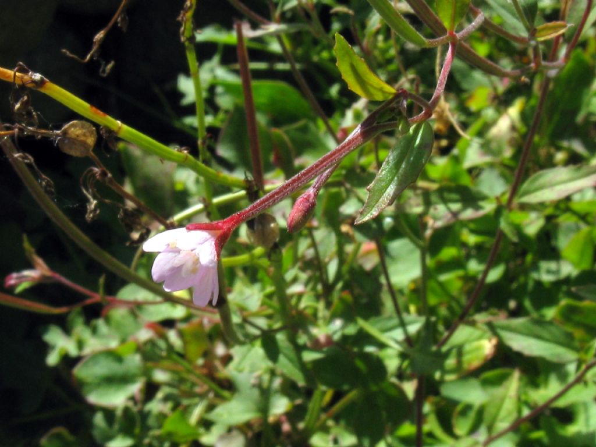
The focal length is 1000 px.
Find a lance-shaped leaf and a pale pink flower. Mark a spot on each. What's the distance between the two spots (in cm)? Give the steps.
Lance-shaped leaf: at (398, 170), depth ≈ 12.3 cm
Pale pink flower: at (187, 262), depth ≈ 12.8 cm
Difference in the image plane ≈ 2.9 cm
Depth difference = 12.8 − 12.3 = 0.5 cm
Total distance = √(difference in the image plane² + depth difference²) = √(2.9² + 0.5²) = 2.9 cm
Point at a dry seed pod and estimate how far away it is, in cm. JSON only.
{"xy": [77, 138], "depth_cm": 13.3}
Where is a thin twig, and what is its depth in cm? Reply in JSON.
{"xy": [249, 107], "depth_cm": 16.4}
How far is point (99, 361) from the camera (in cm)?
20.6
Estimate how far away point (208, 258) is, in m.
0.12
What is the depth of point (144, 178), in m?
0.20
